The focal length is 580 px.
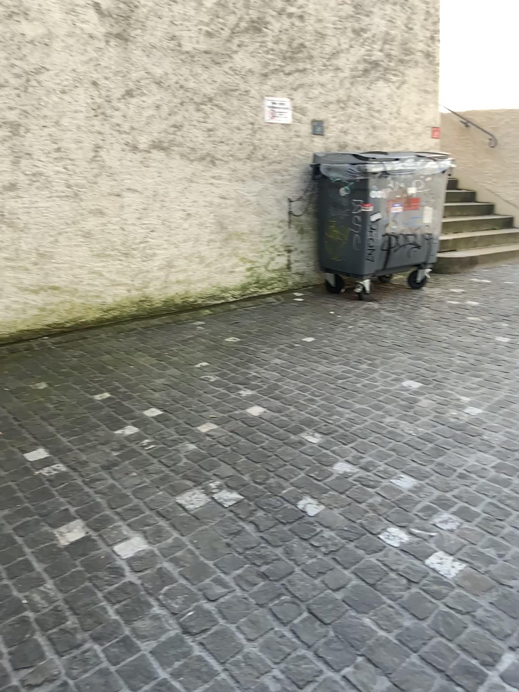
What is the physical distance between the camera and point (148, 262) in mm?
4781

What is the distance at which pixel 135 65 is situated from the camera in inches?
174

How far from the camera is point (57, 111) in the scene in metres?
4.13

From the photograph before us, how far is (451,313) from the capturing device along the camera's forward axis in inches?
196

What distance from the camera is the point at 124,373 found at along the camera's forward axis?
3666 millimetres

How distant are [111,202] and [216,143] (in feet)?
3.64

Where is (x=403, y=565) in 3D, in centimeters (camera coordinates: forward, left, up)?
(195, -48, -75)

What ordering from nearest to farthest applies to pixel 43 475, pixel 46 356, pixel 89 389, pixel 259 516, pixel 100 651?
pixel 100 651, pixel 259 516, pixel 43 475, pixel 89 389, pixel 46 356

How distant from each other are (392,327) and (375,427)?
1.85m

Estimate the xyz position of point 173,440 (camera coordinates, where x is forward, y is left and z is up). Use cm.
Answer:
(281, 43, -47)

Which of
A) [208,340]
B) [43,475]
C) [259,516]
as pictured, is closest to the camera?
[259,516]

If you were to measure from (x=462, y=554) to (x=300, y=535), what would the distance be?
0.57 m

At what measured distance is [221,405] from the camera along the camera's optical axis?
126 inches

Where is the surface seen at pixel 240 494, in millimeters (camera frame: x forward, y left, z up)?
(2359, 82, -616)

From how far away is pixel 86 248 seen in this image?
4.45 meters

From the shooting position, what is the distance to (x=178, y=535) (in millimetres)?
2115

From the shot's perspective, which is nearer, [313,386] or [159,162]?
[313,386]

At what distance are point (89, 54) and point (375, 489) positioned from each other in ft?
12.1

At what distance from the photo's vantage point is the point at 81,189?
14.2 ft

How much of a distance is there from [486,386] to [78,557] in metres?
2.49

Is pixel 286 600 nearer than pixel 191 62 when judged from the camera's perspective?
Yes

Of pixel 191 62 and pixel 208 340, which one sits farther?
pixel 191 62

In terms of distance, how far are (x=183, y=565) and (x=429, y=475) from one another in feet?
3.70
